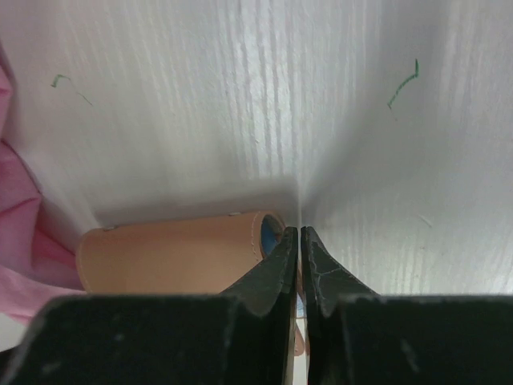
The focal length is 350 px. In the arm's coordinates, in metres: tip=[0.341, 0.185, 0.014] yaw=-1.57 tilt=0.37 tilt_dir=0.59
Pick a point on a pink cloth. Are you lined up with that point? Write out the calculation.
Pink cloth: pixel (19, 265)
Spot straight below the gripper: (301, 223)
Offset right in the picture ≈ -0.141 m
Offset up in the picture ≈ -0.031 m
Picture right, in the arm's axes = (cos(yaw), sin(yaw)) = (cos(-1.57), sin(-1.57)) = (0.001, -1.000)
Picture up, in the arm's axes = (-sin(yaw), cos(yaw)) = (1.000, 0.001)
Move = offset right * picture right + offset up * picture up = -0.141 * (0.001, -1.000) + (-0.031) * (1.000, 0.001) = (-0.031, 0.141) m
New position = tip + move = (0.341, 0.185) + (-0.031, 0.141) = (0.310, 0.326) m
Distance to move = sqrt((-0.031)^2 + 0.141^2) = 0.144 m
Lined up (within 0.02 m)? 0.144 >= 0.02, so no
